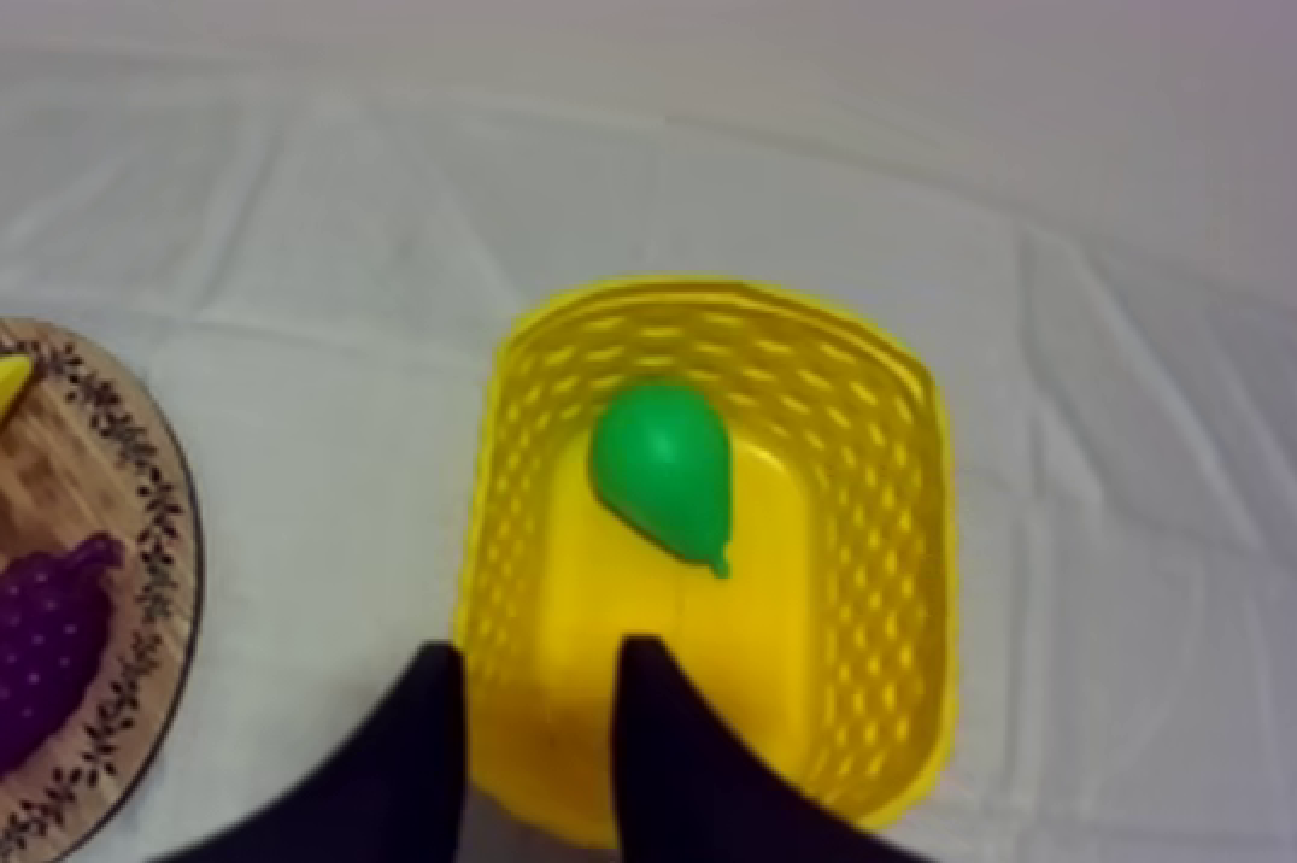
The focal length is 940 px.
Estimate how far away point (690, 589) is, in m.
0.415
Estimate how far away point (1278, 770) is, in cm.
38.8
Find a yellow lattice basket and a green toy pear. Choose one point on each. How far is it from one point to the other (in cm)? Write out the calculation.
Yellow lattice basket: at (888, 555), depth ~ 37.1 cm
Green toy pear: at (661, 471), depth ~ 38.9 cm
Difference across the image ~ 10.0 cm
Depth difference = 38.9 - 37.1 = 1.8 cm
Straight-line distance = sqrt(difference across the image**2 + depth difference**2) = sqrt(10.0**2 + 1.8**2) = 10.2 cm
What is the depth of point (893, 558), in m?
0.366
